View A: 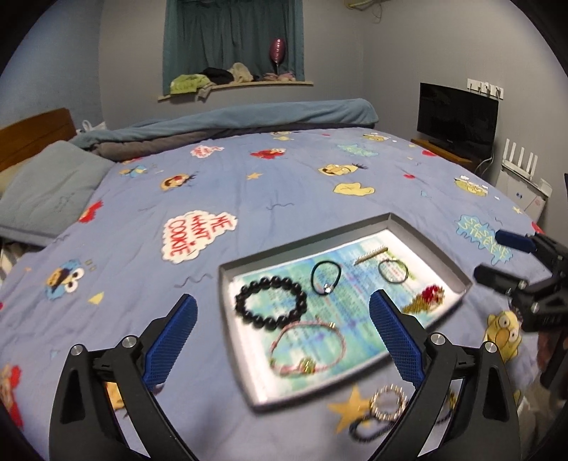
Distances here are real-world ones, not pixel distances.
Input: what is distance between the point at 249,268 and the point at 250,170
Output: 40.6 cm.
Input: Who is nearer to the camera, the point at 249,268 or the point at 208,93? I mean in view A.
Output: The point at 249,268.
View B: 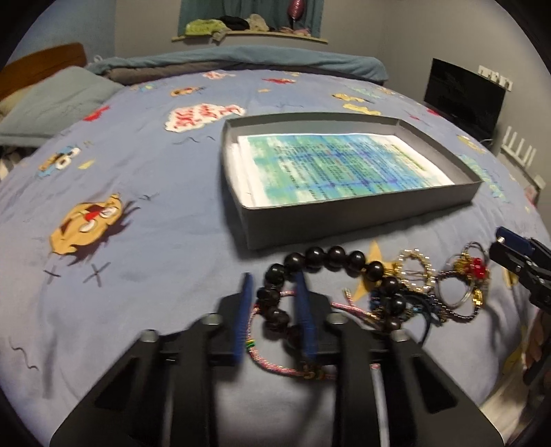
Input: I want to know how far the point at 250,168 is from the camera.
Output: 21.4 cm.
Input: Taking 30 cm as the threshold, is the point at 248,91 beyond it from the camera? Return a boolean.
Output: True
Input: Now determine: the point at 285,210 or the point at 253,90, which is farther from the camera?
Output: The point at 253,90.
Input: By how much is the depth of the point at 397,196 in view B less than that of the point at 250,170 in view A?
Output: 48.9 cm.
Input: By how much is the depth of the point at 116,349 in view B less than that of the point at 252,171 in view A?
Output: 54.5 cm.
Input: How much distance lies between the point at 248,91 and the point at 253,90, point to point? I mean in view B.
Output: 2.3 cm.
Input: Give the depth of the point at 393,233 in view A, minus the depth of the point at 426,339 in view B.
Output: 24.0 cm.
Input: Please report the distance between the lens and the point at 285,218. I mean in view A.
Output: 41.4 cm.
